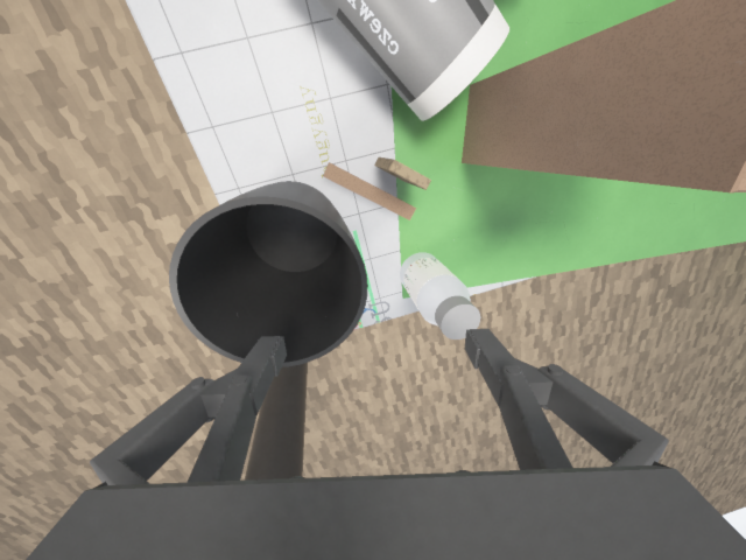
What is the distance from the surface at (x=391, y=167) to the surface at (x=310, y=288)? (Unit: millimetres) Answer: 112 mm
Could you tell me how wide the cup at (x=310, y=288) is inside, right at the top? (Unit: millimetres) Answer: 87 mm
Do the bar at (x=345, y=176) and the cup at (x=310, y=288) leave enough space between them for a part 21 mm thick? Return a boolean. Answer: false
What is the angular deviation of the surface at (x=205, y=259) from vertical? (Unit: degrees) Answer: 2 deg
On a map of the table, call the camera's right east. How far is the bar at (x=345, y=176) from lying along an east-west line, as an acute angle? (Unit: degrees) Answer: 27 deg
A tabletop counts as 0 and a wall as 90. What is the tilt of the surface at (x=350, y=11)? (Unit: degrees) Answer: 65 deg
